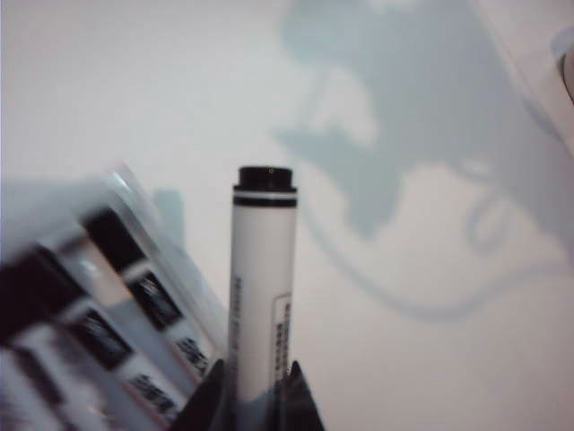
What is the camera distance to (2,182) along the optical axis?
0.618ft

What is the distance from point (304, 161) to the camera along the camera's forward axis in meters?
0.253

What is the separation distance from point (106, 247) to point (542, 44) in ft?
1.318

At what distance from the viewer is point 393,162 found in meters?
0.279

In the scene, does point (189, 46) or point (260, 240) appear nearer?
point (260, 240)

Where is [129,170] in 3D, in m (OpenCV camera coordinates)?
(-0.086, -0.024, 0.212)

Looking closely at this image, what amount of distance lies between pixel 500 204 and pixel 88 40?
0.294 m

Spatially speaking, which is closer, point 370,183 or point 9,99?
point 9,99

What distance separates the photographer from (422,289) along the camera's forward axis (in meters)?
0.266

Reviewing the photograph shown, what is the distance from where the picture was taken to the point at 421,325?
0.854 ft

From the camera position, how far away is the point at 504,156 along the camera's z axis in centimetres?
32.2

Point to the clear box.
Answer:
[180, 270]

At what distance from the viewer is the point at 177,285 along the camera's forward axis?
7.73 inches

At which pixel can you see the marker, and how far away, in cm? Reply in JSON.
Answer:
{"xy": [262, 287], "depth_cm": 8.8}

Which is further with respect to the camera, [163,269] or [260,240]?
[163,269]

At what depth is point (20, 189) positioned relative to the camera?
0.191 meters

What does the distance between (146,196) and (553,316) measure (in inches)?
11.81

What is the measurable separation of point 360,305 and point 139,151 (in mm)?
154

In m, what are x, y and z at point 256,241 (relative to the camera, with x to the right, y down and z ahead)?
(-0.008, 0.005, 0.087)
